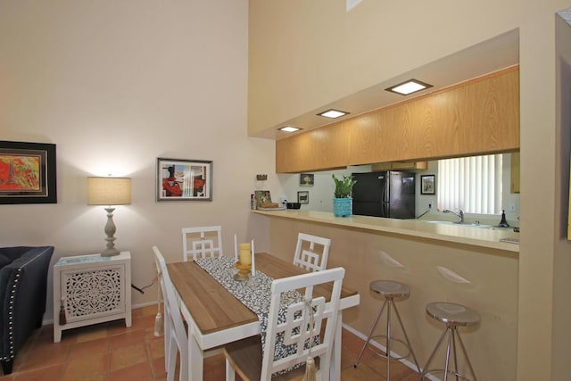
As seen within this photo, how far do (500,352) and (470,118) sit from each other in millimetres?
1475

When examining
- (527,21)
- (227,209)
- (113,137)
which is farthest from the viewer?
(227,209)

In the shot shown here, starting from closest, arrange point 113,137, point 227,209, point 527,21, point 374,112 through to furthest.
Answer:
point 527,21, point 374,112, point 113,137, point 227,209

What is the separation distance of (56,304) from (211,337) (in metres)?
2.10

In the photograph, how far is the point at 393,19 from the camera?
1910mm

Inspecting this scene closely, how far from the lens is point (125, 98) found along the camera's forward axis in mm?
3182

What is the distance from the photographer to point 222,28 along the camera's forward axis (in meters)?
3.75

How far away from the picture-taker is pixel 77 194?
296cm

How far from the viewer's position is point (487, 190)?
3.88 m

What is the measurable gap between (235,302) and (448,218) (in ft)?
12.8

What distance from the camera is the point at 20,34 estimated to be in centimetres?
274

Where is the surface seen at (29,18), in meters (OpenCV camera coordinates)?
(-2.48, -1.67, 2.78)

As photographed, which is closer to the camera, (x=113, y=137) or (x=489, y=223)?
(x=113, y=137)

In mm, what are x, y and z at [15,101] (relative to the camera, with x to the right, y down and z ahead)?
(-2560, -846, 2713)

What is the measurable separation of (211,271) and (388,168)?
3.31 meters

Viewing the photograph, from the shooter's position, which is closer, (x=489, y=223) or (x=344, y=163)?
(x=344, y=163)

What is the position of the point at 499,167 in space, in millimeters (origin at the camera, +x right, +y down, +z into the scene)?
(2816, -306, 3770)

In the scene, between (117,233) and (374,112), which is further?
(117,233)

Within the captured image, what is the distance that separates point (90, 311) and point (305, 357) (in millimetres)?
2294

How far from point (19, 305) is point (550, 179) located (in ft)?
11.0

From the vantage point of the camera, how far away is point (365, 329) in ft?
8.51

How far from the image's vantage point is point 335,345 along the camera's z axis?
1.80m

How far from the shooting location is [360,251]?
2.66m
